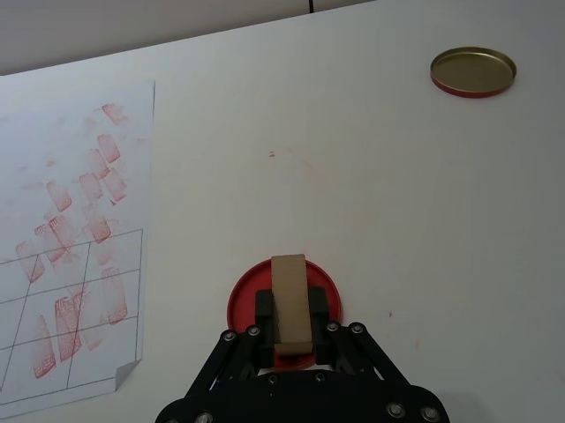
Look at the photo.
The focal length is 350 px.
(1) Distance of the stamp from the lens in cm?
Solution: 17.1 cm
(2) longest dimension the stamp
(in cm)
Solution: 4.8 cm
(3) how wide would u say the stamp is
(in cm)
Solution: 1.6 cm
